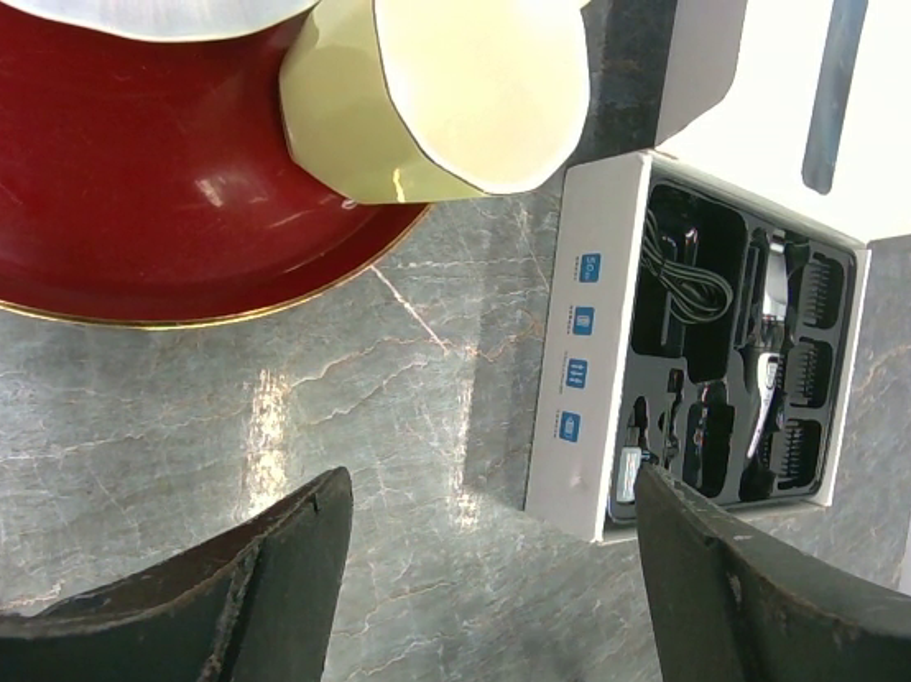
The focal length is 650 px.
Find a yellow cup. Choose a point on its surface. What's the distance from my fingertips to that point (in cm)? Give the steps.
Where the fingertips would meet: at (492, 478), depth ≈ 14.9 cm
Yellow cup: at (418, 99), depth ≈ 18.3 cm
Forward = object depth − fingertip depth = 18.3 − 14.9 = 3.4 cm
Right of the fingertips ≈ -2.1 cm
Down from the fingertips ≈ -10.4 cm
Total distance = √(forward² + right² + down²) = √(3.4² + (-2.1)² + (-10.4)²) = 11.1 cm
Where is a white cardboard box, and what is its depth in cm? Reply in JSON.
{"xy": [744, 58], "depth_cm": 27.4}
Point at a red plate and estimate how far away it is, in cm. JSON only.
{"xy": [137, 193], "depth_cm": 24.1}
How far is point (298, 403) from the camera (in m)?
0.297
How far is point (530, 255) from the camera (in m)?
0.367
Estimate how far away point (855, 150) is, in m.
0.447
